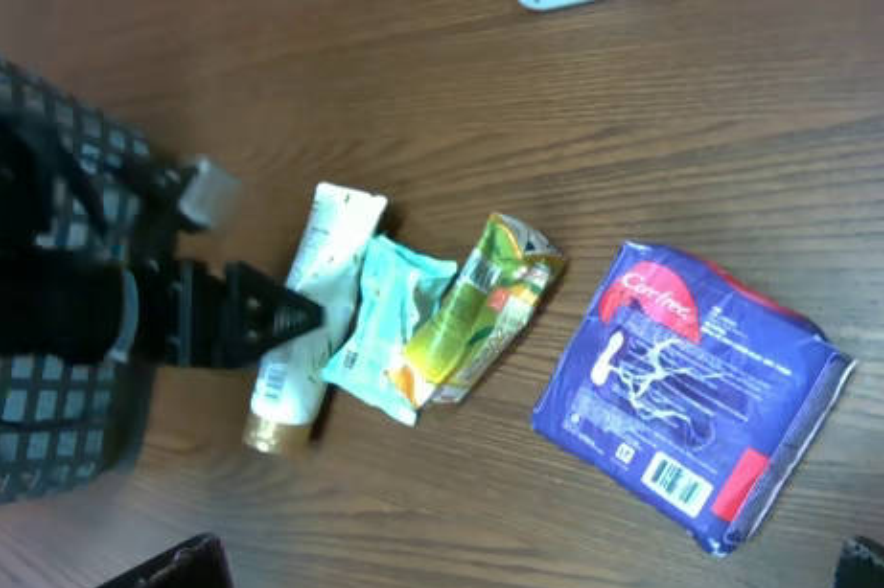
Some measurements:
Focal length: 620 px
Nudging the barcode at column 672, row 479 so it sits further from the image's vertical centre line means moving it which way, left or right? Right.
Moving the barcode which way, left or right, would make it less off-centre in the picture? Left.
